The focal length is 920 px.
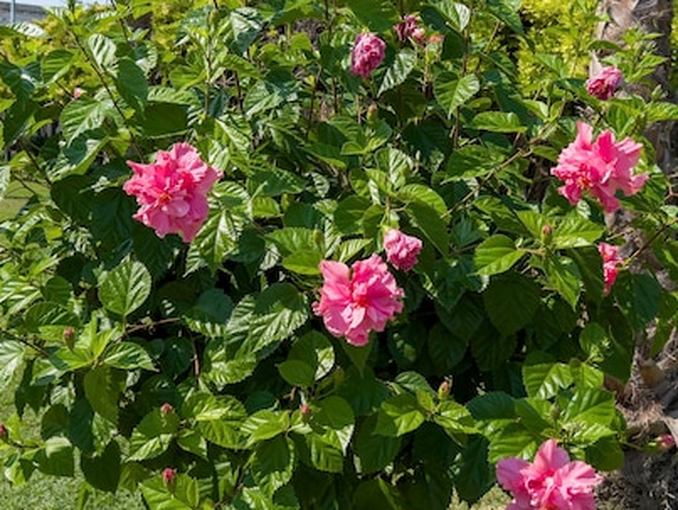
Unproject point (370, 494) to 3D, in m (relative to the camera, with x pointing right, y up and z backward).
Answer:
(0.07, -0.53, -2.06)

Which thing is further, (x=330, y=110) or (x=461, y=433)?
(x=330, y=110)

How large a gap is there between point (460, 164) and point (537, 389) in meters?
0.52

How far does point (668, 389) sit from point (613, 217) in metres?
1.31

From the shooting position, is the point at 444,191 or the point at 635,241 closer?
the point at 444,191

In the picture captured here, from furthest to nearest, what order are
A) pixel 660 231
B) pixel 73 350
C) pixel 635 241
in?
pixel 635 241 > pixel 660 231 > pixel 73 350

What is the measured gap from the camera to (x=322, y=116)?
7.99 feet

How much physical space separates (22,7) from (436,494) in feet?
180

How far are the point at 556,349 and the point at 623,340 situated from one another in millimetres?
219

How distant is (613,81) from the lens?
2.35m

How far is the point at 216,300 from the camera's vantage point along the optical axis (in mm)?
1980

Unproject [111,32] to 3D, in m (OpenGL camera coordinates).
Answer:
(-0.63, 0.62, -2.55)

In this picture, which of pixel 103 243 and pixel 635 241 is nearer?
pixel 103 243

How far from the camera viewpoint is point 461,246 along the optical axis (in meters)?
1.97

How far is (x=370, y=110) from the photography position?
228 centimetres

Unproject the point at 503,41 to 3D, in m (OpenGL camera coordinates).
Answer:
(1.82, 2.36, -10.11)

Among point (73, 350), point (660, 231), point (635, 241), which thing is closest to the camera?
point (73, 350)

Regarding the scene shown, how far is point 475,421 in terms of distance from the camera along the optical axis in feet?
5.92

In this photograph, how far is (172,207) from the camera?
5.51ft

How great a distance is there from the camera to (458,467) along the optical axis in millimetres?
1974

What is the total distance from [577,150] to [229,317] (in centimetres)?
79

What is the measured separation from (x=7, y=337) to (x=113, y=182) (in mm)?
408

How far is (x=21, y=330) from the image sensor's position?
208cm
